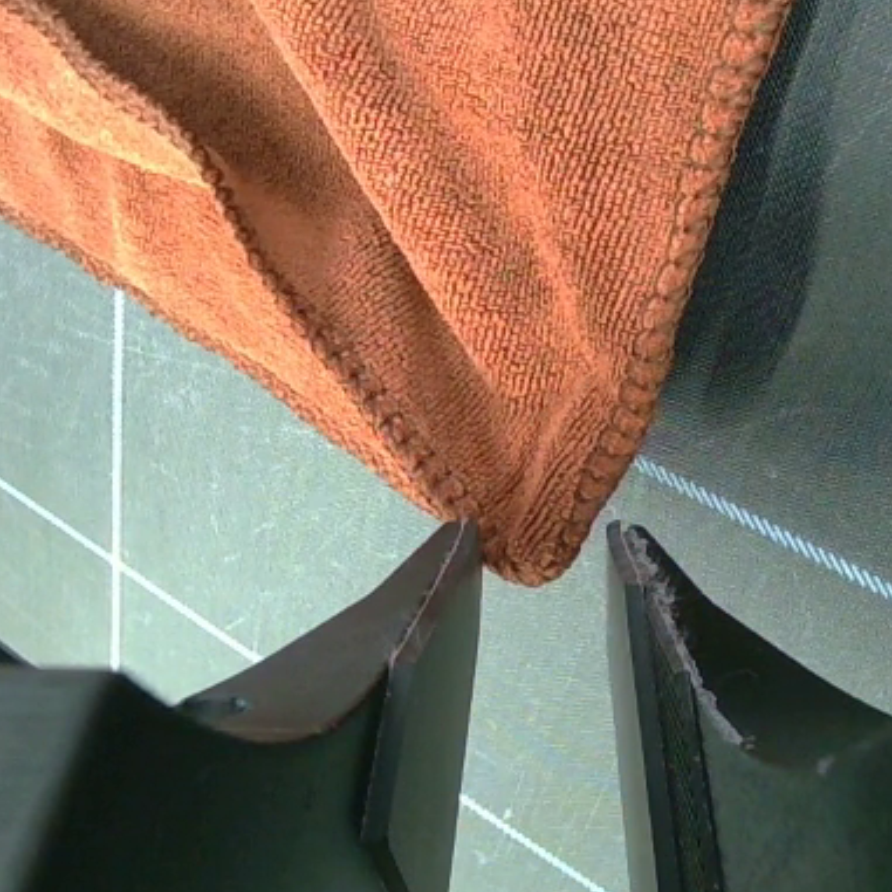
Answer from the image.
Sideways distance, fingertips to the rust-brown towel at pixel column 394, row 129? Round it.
Roughly 2 cm to the left for the rust-brown towel at pixel column 394, row 129.
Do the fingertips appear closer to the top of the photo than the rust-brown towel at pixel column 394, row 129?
No.
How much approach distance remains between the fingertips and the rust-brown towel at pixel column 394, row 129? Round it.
Around 5 cm forward.
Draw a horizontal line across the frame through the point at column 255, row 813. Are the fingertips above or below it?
In the frame, the fingertips are above the point at column 255, row 813.
